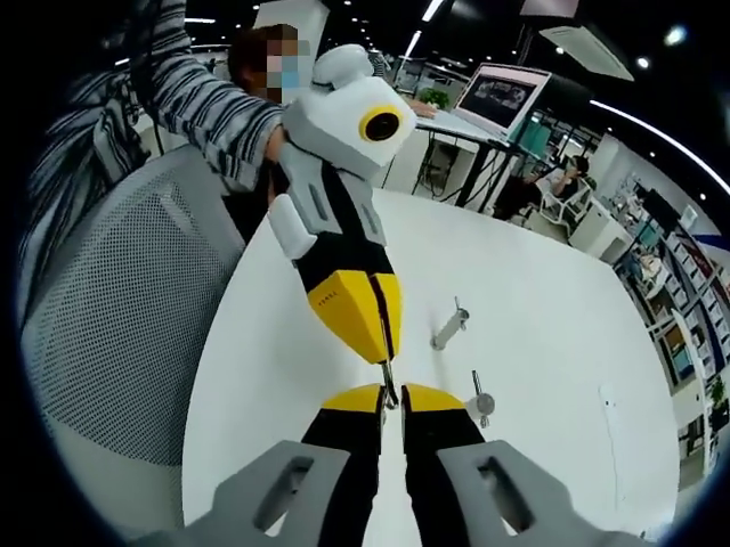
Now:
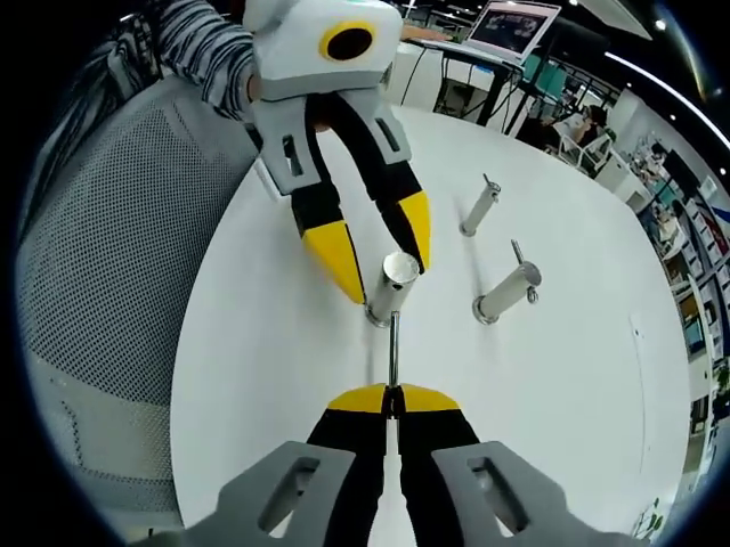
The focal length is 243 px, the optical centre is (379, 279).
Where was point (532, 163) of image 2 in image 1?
[509, 240]
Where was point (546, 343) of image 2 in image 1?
[505, 437]
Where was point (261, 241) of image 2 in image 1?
[248, 350]
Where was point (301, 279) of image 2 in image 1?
[285, 393]
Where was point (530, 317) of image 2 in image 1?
[490, 417]
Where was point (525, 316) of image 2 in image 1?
hidden
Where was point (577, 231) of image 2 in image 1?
[549, 316]
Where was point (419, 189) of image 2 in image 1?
moved
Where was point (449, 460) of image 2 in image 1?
on the gripper
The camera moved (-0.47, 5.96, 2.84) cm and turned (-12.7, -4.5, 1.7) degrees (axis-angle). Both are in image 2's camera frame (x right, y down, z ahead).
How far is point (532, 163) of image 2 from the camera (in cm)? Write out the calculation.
Same point in image 1: (509, 240)
Lens distortion: too large to triangulate
Estimated depth ≈ 38.4 cm
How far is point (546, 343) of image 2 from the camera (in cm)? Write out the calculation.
Same point in image 1: (505, 437)
Lens distortion: too large to triangulate
Estimated depth ≈ 18.6 cm
